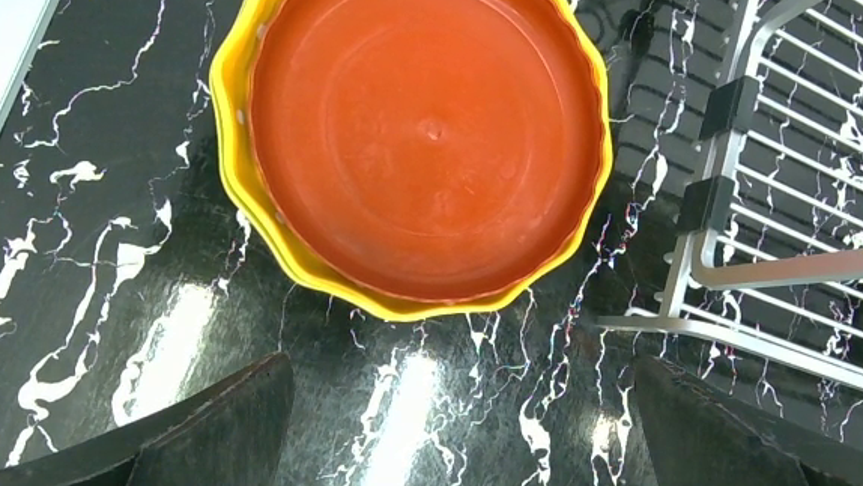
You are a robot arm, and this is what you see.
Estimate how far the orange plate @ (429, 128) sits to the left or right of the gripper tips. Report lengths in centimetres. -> left: 2.3
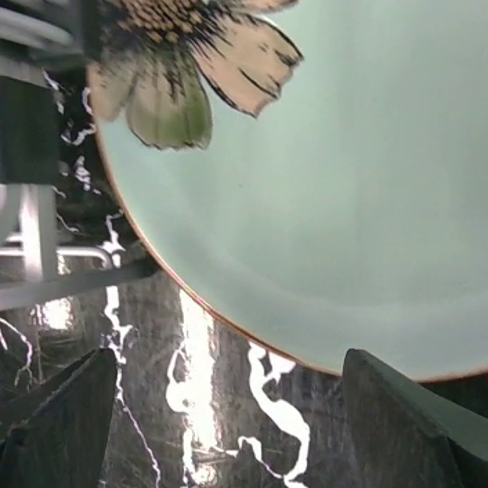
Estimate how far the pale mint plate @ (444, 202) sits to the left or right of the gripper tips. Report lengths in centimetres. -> right: 6.9
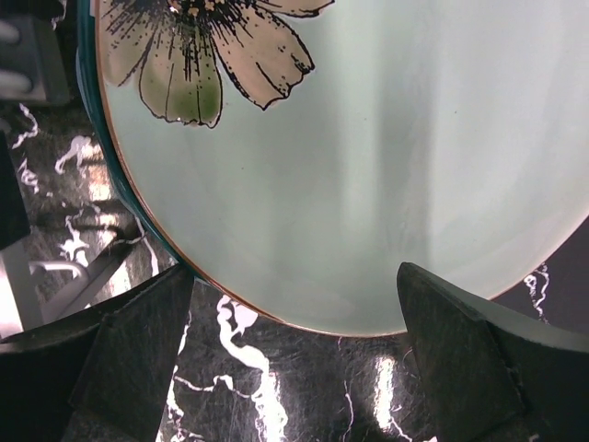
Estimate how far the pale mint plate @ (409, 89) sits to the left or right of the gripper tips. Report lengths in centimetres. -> right: 4.8
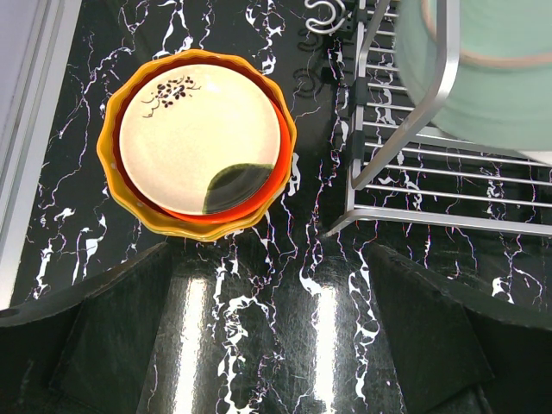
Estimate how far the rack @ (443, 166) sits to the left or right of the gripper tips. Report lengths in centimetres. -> right: 20.2
